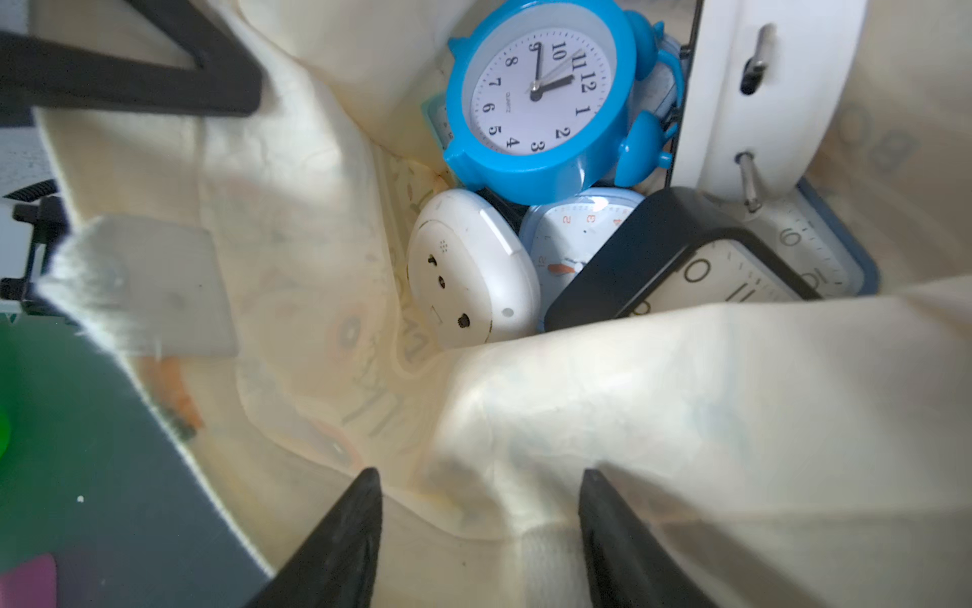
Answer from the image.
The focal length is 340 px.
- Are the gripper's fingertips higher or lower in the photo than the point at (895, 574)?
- higher
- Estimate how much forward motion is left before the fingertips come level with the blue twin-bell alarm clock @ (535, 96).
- approximately 114 millimetres
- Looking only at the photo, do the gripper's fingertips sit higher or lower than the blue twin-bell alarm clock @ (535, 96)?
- lower
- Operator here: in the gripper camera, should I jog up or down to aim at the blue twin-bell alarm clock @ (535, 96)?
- up
